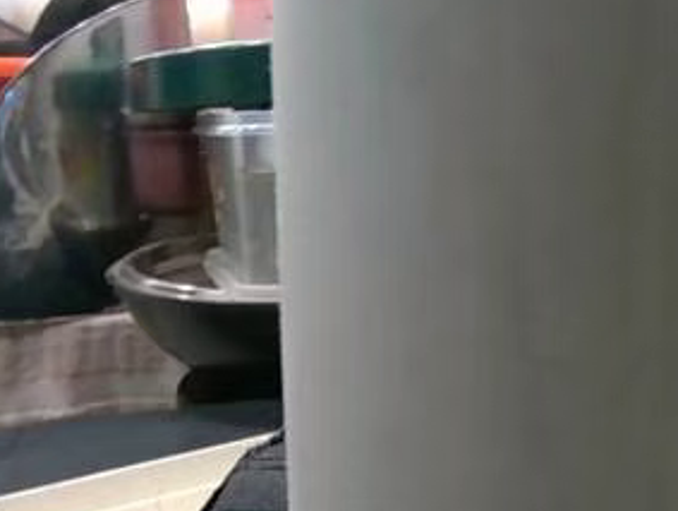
The difference in camera distance, the spot at pixel (82,387) minus the spot at pixel (624,118), is 111 centimeters.
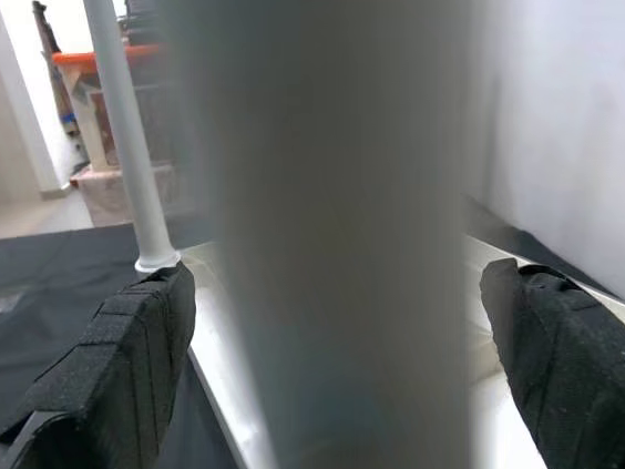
The difference in camera distance, the spot at pixel (550,87) minus the spot at pixel (218,31), is 45 centimeters.
